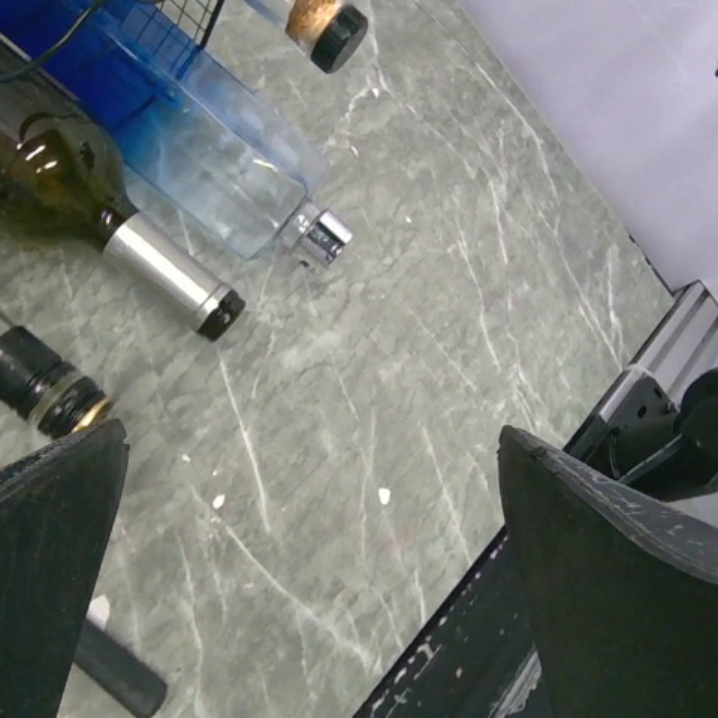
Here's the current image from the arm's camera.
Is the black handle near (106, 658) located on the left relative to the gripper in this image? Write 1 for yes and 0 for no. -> 1
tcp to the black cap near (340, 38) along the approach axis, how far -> 19.5 centimeters.
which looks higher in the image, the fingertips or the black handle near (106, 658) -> The fingertips.
